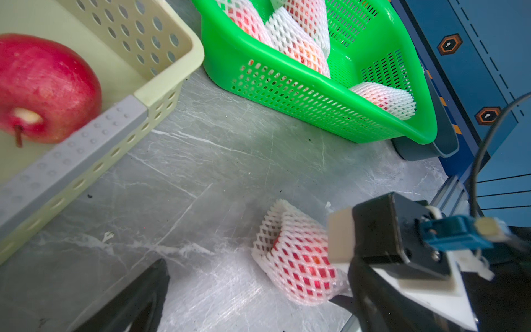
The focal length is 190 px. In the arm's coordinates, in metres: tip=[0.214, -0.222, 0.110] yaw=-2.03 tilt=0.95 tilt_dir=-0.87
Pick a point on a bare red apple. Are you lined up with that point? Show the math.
Bare red apple: at (43, 86)
Spot straight below the gripper: (209, 255)
Gap right in the image ≈ -0.118 m
Gap up in the image ≈ 0.088 m
Image right, in the arm's axes = (cos(yaw), sin(yaw)) = (cos(-2.03), sin(-2.03)) = (-0.443, -0.896)
Image up, in the arm's axes = (-sin(yaw), cos(yaw)) = (0.896, -0.443)
Move = gap right × image right + gap up × image up = -0.118 × (-0.443, -0.896) + 0.088 × (0.896, -0.443) = (0.131, 0.067) m
Goal = tip + move = (0.214, -0.222) + (0.131, 0.067) = (0.345, -0.155) m
Length of the move = √(0.131² + 0.067²) = 0.147 m
Lined up (within 0.02 m)? 0.147 ≥ 0.02, so no
